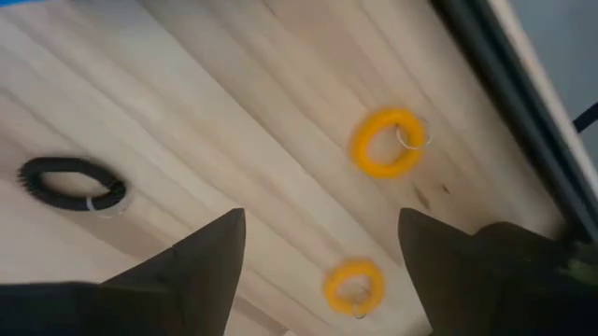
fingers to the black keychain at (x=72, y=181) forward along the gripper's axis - 3.4 in.
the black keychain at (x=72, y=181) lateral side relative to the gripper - Left.
